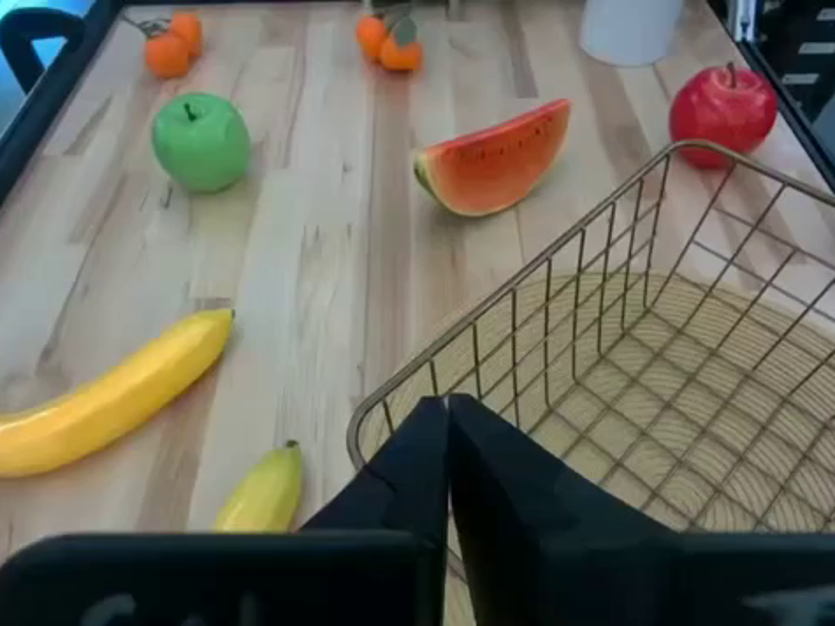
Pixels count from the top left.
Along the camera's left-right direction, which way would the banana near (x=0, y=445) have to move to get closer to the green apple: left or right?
right
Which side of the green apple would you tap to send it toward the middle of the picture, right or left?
left
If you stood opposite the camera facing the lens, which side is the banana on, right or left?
right
